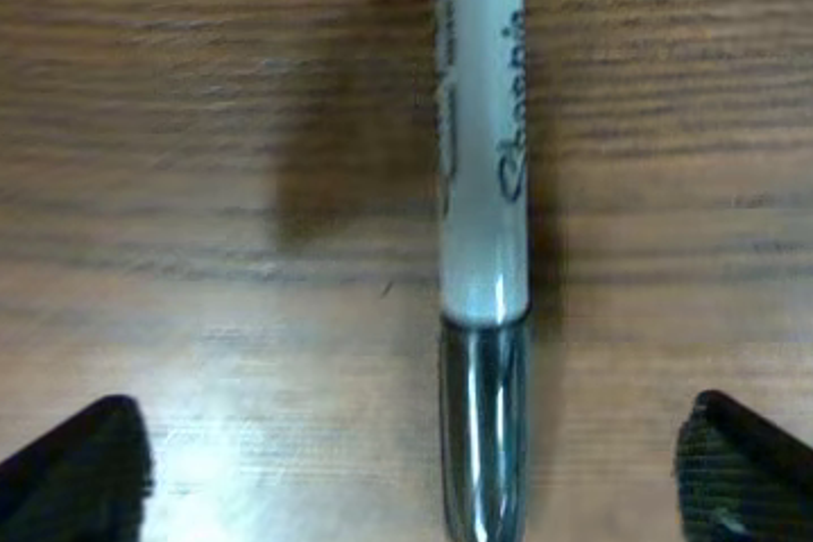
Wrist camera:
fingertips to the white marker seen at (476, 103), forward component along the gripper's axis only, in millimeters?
about 17 mm
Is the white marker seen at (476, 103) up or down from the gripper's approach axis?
up
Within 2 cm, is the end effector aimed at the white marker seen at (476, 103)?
no
